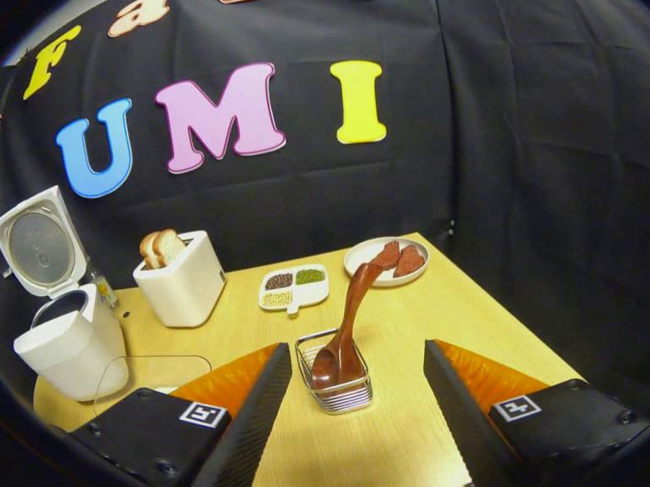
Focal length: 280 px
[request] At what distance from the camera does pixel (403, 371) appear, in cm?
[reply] around 33.6 centimetres
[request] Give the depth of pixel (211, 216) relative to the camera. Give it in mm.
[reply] around 736 millimetres
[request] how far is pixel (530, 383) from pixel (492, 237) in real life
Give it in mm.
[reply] around 841 millimetres
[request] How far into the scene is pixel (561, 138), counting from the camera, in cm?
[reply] around 44.6 centimetres
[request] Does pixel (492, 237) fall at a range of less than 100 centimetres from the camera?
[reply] yes
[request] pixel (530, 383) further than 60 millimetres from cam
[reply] yes
